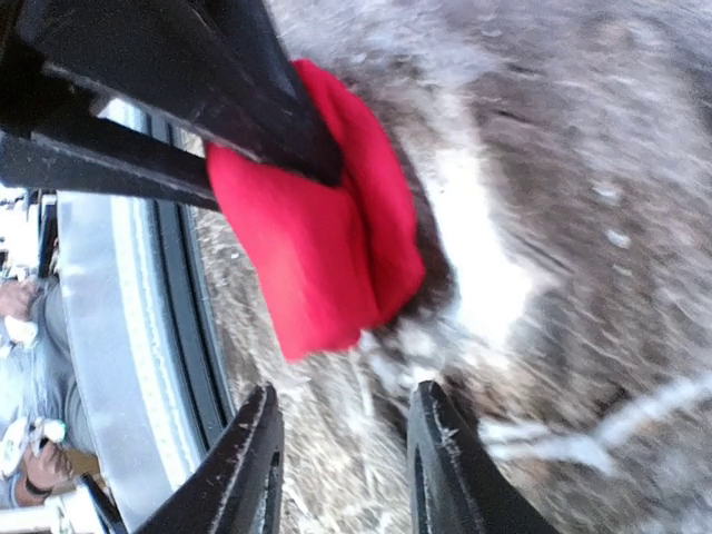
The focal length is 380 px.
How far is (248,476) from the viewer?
5.4 centimetres

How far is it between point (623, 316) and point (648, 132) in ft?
0.117

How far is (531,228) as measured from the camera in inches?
2.82

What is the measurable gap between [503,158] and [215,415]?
0.162 metres

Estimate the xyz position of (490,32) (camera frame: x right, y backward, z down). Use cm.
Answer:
(3.3, -7.2, -5.4)

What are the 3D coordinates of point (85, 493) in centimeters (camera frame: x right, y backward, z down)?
(-57.1, -60.3, 49.5)

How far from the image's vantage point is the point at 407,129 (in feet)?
0.293

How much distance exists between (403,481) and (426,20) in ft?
0.411

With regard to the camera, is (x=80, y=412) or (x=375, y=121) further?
(x=80, y=412)

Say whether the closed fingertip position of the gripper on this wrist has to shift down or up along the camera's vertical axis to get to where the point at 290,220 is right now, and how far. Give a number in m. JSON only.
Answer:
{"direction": "up", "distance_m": 0.039}

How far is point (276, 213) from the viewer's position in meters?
0.075

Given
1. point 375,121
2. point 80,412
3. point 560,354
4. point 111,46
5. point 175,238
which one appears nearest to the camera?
point 111,46

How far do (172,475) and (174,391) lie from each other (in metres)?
0.080

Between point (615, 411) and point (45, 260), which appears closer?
point (615, 411)

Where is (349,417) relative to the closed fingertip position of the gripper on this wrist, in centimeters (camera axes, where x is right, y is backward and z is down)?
(0.0, -2.8, 1.5)

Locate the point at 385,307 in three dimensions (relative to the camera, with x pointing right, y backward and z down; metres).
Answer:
(0.009, -0.088, 0.009)

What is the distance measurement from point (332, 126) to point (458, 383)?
69 millimetres

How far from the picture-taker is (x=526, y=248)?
73 millimetres

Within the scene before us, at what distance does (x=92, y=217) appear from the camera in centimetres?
30.4

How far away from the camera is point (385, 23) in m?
0.090

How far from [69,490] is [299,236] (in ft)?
3.111

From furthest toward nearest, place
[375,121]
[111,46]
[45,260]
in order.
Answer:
[45,260]
[375,121]
[111,46]

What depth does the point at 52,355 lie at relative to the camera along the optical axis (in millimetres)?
644

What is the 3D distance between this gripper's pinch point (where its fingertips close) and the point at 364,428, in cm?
3.1

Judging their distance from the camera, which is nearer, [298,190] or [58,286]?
[298,190]

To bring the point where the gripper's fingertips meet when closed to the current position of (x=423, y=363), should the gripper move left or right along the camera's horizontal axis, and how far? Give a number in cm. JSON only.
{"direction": "right", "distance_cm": 1.8}

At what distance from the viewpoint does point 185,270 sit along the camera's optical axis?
0.573 feet
